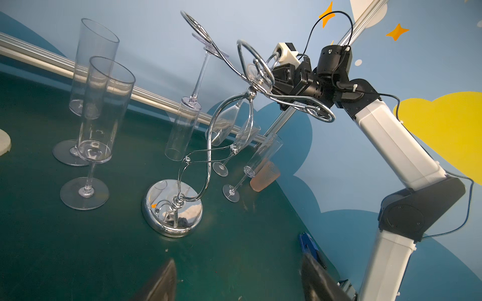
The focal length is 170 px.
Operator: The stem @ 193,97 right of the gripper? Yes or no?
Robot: no
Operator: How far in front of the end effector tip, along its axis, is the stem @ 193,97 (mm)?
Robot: 310 mm
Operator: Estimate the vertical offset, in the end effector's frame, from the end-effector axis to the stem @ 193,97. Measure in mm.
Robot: up 52 mm
